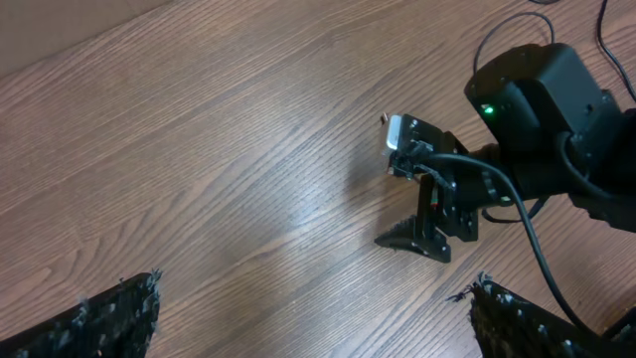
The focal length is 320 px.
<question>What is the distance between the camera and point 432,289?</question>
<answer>17.6 inches.</answer>
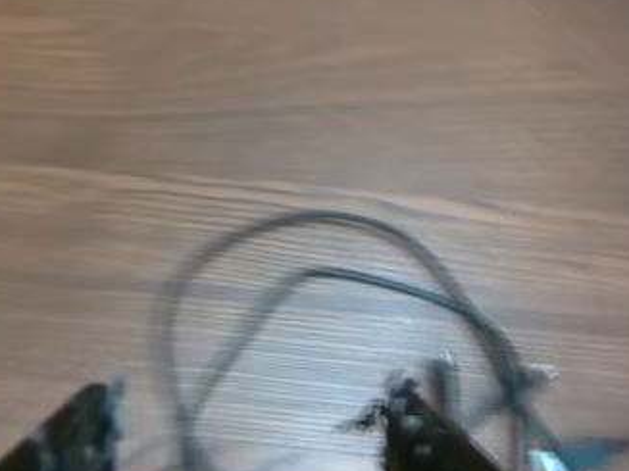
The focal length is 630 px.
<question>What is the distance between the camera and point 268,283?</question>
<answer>15.2 inches.</answer>
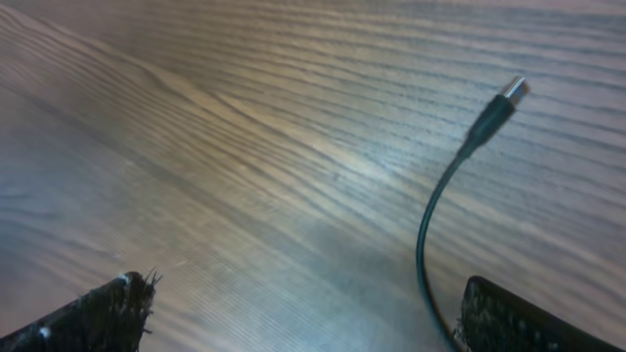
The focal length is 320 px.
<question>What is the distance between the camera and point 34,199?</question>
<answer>12.2 inches.</answer>
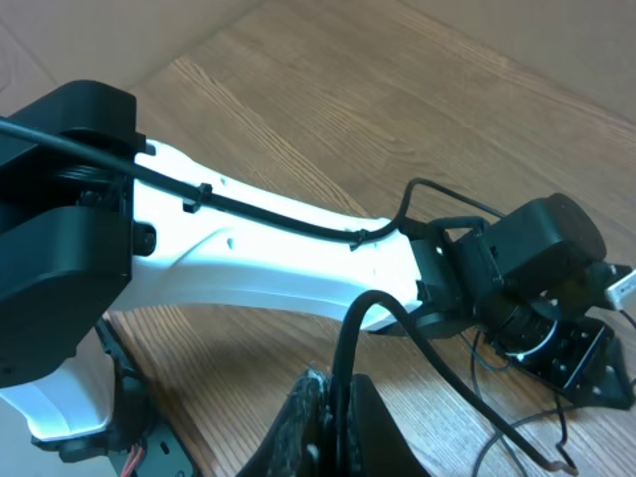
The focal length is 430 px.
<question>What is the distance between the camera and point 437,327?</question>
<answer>11.4 inches.</answer>
